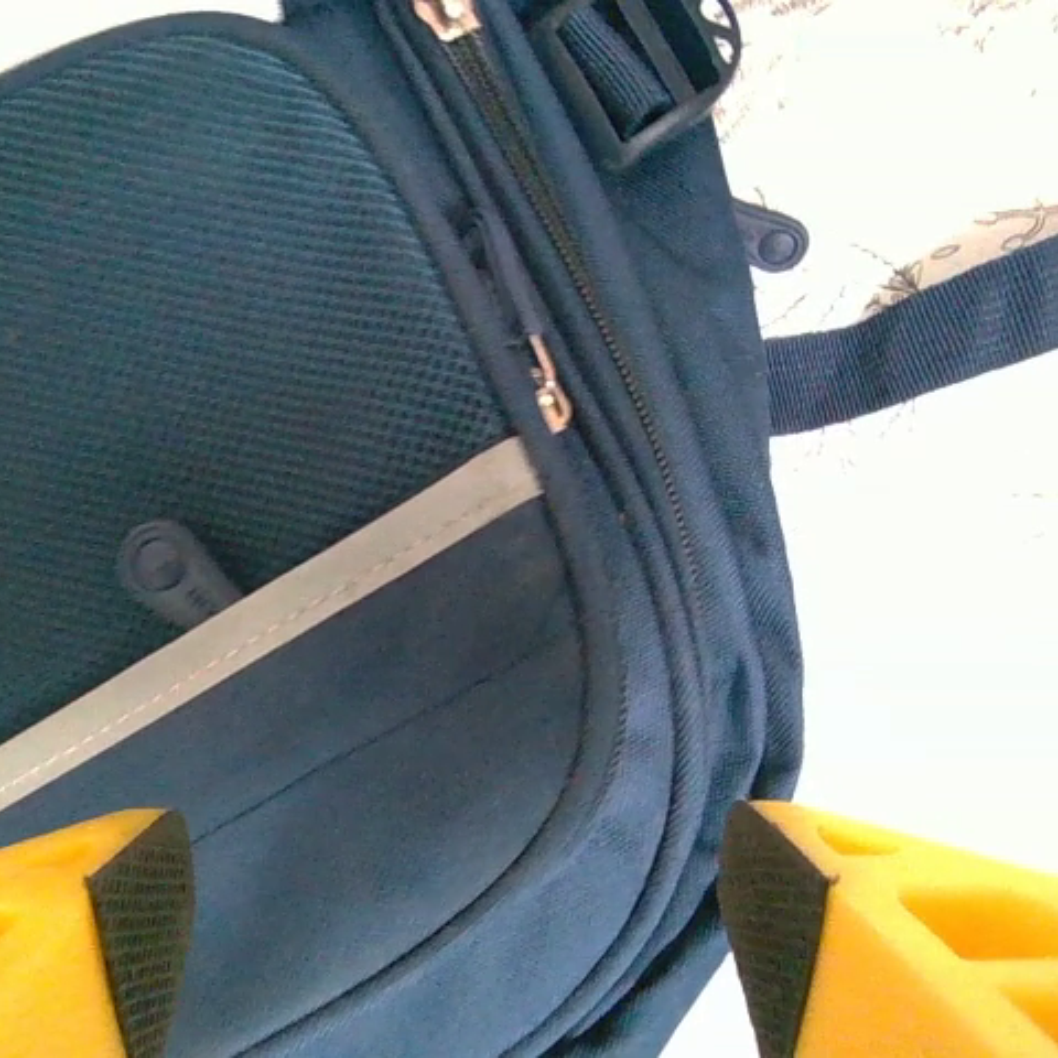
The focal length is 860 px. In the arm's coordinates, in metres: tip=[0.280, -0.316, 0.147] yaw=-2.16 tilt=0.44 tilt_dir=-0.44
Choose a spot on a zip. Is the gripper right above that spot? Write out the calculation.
Zip: at (472, 60)
Where the gripper would land: (485, 654)
Error right in the picture ~ 0.001 m
Error up in the picture ~ 0.120 m
Picture right, in the arm's axes = (cos(yaw), sin(yaw)) = (cos(-2.16), sin(-2.16)) = (-0.556, -0.831)
Picture up, in the arm's axes = (-sin(yaw), cos(yaw)) = (0.831, -0.556)
Move = error right * picture right + error up * picture up = 0.001 * (-0.556, -0.831) + 0.120 * (0.831, -0.556) = (0.099, -0.068) m
Goal = tip + move = (0.280, -0.316) + (0.099, -0.068) = (0.379, -0.384) m
Distance to move = sqrt(0.099**2 + (-0.068)**2) = 0.120 m
Lined up (within 0.02 m)? 0.120 >= 0.02, so no
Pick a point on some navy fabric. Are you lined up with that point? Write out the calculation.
Navy fabric: at (1052, 292)
Where the gripper would land: (485, 654)
Error right in the picture ~ 0.131 m
Error up in the picture ~ 0.085 m
Picture right, in the arm's axes = (cos(yaw), sin(yaw)) = (cos(-2.16), sin(-2.16)) = (-0.556, -0.831)
Picture up, in the arm's axes = (-sin(yaw), cos(yaw)) = (0.831, -0.556)
Move = error right * picture right + error up * picture up = 0.131 * (-0.556, -0.831) + 0.085 * (0.831, -0.556) = (-0.002, -0.156) m
Goal = tip + move = (0.280, -0.316) + (-0.002, -0.156) = (0.278, -0.472) m
Distance to move = sqrt((-0.002)**2 + (-0.156)**2) = 0.156 m
Lined up (within 0.02 m)? 0.156 >= 0.02, so no
